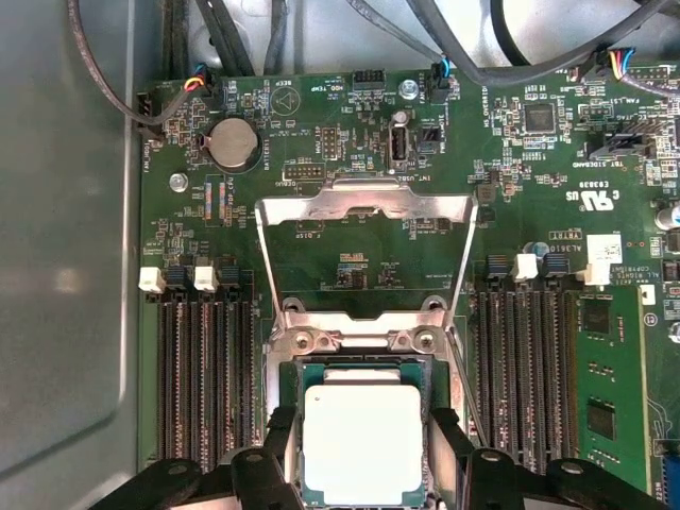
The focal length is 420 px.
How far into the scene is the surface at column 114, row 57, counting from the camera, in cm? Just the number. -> 16.0
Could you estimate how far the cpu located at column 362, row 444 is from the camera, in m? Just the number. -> 0.155
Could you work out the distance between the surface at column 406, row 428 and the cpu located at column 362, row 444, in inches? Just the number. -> 0.7
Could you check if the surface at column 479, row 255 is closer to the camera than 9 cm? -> No
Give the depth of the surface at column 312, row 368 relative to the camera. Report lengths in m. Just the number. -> 0.158
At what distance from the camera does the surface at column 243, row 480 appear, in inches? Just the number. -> 3.8
